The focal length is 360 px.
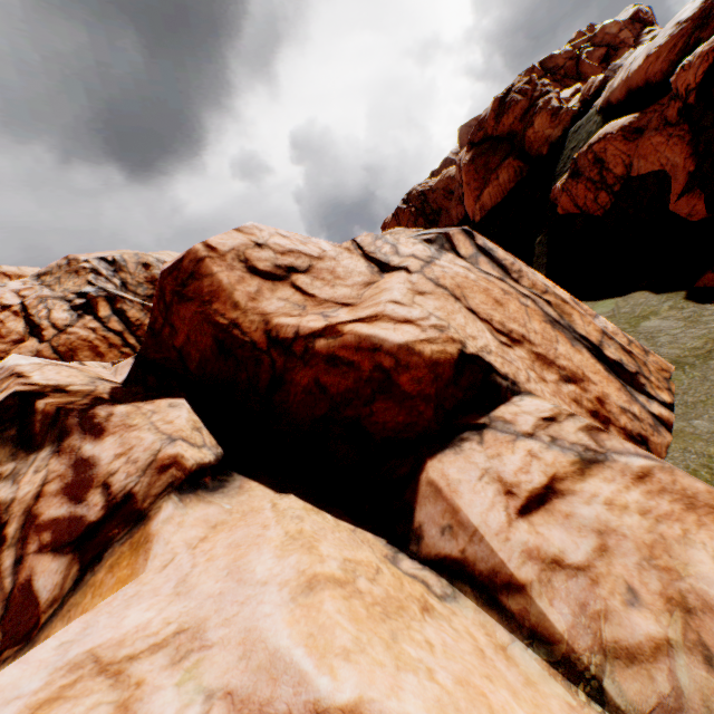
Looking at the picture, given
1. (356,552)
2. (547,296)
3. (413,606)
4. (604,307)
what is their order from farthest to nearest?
(604,307), (547,296), (356,552), (413,606)

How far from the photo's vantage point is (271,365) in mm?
6273

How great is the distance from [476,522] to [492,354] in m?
3.29

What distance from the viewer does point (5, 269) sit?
54.0 meters

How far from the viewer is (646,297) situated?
50.6 ft

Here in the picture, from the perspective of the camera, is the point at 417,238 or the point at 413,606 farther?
the point at 417,238

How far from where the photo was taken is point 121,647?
2.66m

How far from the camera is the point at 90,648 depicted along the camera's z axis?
267 cm

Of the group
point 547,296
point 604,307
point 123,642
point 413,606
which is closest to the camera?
point 123,642

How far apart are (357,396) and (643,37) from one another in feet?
356

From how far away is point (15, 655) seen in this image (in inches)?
140

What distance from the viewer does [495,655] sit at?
323 centimetres

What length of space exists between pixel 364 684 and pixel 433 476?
301 centimetres

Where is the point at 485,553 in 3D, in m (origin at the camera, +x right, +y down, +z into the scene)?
(1.50, 2.30, 4.17)

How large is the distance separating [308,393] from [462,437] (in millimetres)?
2641

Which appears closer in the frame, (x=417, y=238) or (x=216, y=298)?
(x=216, y=298)

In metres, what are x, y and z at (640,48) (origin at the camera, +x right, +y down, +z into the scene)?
(17.52, -19.04, 22.03)

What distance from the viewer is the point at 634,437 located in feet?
25.5

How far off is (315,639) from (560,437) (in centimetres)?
417

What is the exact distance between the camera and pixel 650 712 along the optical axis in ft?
9.41

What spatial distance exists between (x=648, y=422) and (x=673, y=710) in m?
7.20

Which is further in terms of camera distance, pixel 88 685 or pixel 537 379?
pixel 537 379

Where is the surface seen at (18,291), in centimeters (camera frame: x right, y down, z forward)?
(-3580, -690, 3775)
